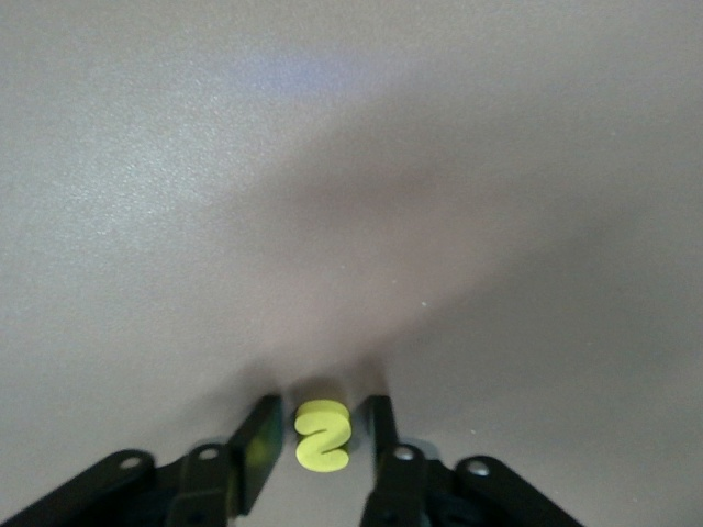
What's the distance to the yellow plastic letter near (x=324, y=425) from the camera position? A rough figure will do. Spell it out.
One hundred forty-eight millimetres

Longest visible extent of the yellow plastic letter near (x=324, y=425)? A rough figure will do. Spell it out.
Twenty-six millimetres

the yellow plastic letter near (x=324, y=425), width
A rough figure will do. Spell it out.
Seventeen millimetres

